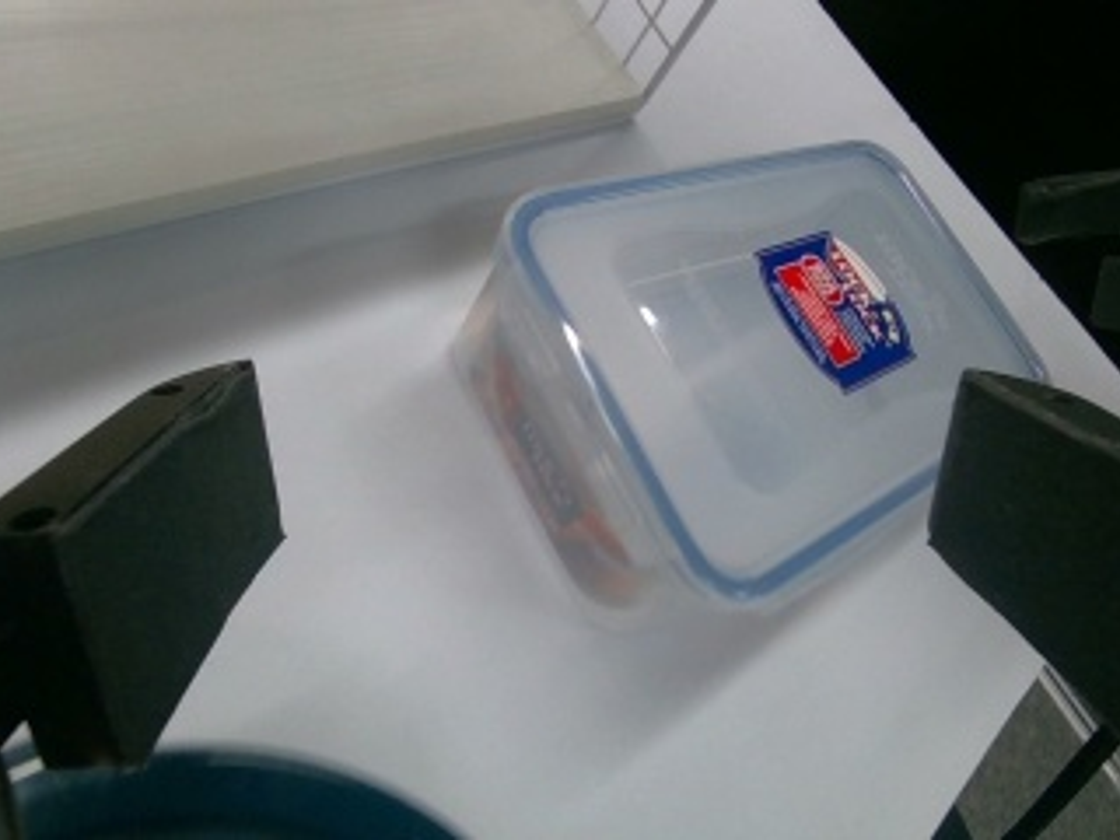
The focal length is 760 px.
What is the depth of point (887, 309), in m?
0.25
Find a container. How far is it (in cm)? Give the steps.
Location: (722, 369)
Edges: (615, 184), (859, 550)
Size in the image = sqrt((859 - 615)^2 + (550 - 184)^2) = 440 px
Physical size ≈ 12.3 cm
Distance = focal length * physical size / size in the image = 760 * 12.3 / 440 = 21.2 cm
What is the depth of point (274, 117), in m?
0.25
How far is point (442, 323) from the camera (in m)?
0.26
